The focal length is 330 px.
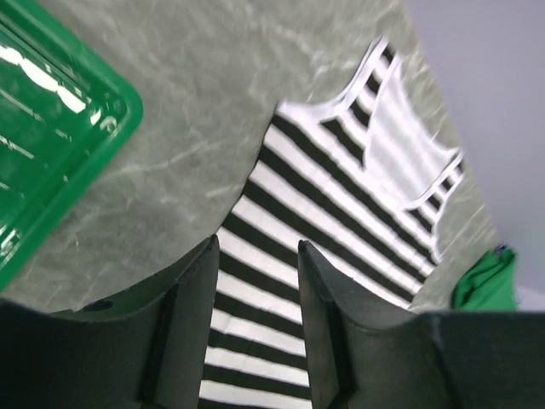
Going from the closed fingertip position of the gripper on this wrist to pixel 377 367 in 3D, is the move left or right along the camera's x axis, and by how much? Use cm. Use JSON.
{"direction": "right", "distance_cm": 2.2}

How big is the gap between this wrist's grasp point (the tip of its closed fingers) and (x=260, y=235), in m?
0.214

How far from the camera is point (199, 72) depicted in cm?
29.0

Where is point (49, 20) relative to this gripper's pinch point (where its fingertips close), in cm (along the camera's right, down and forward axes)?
(-11.7, -12.2, 3.4)

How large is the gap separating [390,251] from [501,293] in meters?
0.353

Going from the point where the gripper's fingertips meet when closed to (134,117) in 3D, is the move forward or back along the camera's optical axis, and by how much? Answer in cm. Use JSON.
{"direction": "forward", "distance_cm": 6.1}

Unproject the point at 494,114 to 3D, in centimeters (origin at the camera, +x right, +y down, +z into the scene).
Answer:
(31.4, -13.0, 46.4)

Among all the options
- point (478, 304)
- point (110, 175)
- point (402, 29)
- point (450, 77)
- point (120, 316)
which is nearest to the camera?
point (120, 316)

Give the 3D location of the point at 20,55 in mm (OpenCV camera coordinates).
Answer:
(-166, -100, 218)

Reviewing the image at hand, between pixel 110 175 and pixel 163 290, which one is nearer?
pixel 163 290

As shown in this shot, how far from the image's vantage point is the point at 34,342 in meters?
0.040

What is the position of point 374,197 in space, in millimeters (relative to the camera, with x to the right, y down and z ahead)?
(140, -13, 454)

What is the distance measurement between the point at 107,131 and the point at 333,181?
263mm

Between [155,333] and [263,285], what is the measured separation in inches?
12.47

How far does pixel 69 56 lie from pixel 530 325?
239 millimetres

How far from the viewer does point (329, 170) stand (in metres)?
0.398

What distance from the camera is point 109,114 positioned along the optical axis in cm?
23.3

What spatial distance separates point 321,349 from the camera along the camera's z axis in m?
0.081

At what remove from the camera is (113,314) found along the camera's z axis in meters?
0.066

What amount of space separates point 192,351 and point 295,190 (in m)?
0.284

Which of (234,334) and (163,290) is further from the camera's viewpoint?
(234,334)

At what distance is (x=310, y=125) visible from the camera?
0.368 m

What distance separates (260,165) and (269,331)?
0.201 m

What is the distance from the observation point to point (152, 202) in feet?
0.957

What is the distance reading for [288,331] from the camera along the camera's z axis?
16.50 inches

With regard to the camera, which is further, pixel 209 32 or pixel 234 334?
pixel 234 334

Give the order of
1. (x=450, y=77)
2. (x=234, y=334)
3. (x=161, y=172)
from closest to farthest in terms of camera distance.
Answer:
(x=161, y=172)
(x=234, y=334)
(x=450, y=77)
